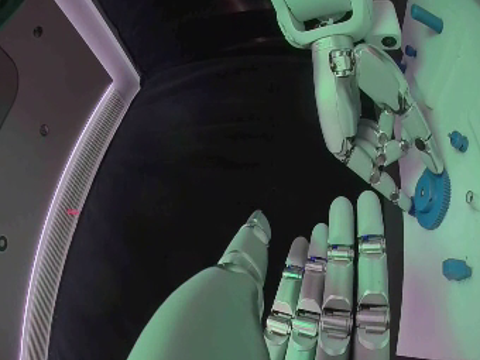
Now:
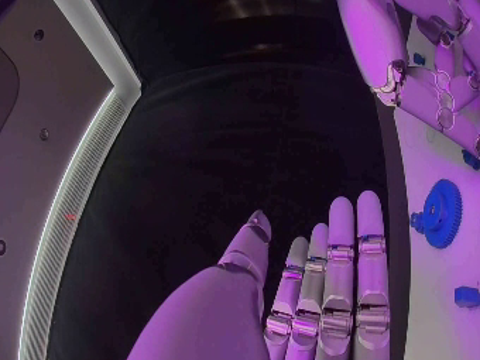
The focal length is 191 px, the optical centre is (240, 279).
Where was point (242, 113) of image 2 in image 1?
[241, 107]
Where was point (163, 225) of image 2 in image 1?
[163, 217]
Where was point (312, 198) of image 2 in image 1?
[310, 189]
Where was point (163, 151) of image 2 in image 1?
[162, 145]
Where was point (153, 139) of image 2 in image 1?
[152, 133]
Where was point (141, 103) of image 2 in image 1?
[140, 97]
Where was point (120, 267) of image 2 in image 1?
[121, 260]
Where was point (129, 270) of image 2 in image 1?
[130, 262]
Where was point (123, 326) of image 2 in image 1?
[125, 318]
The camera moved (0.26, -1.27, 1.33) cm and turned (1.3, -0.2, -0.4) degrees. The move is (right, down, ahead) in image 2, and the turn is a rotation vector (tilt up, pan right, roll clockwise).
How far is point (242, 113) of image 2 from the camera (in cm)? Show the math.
In image 1: (241, 107)
Lens distortion: too large to triangulate
Depth by eye ~ 80.3 cm
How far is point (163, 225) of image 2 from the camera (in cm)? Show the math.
In image 1: (163, 217)
Lens distortion: too large to triangulate
Depth by eye ~ 75.4 cm
